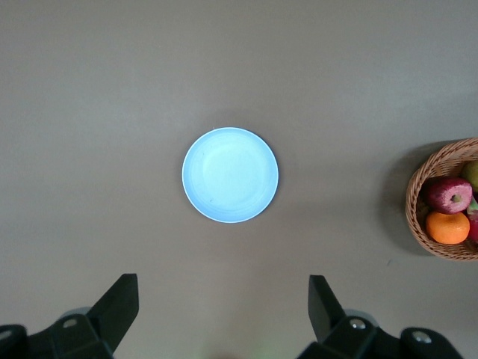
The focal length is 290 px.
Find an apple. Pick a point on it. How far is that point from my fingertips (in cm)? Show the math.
Where the fingertips would meet: pixel (223, 292), depth ≈ 16.4 cm
Apple: pixel (448, 195), depth ≈ 52.8 cm
Forward = object depth − fingertip depth = 52.8 − 16.4 = 36.4 cm
Right of the fingertips ≈ 39.2 cm
Down from the fingertips ≈ -3.9 cm
Straight-line distance = √(forward² + right² + down²) = √(36.4² + 39.2² + (-3.9)²) = 53.6 cm
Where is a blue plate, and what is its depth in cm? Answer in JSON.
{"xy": [230, 174], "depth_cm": 61.5}
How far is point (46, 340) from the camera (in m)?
0.10
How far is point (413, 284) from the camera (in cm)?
65.4
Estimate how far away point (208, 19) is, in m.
0.57
